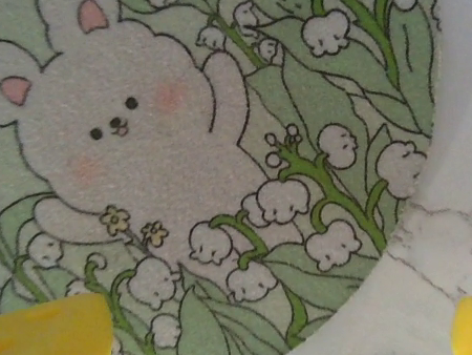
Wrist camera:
**Is the bunny coaster seen at (153,149) leftward or rightward of the gripper? Tell me briefly.**
left

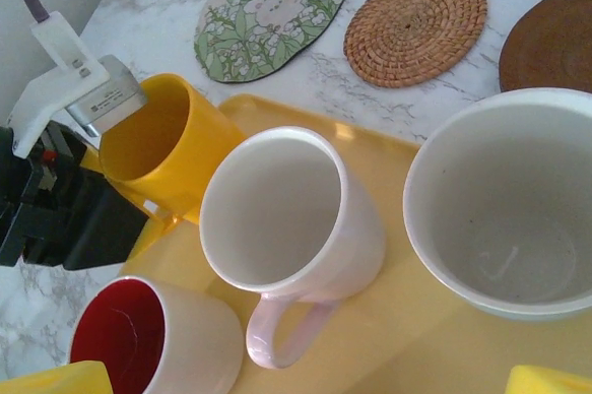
**Is the yellow cup leftward or rightward of the gripper? Tell me briefly.**
left

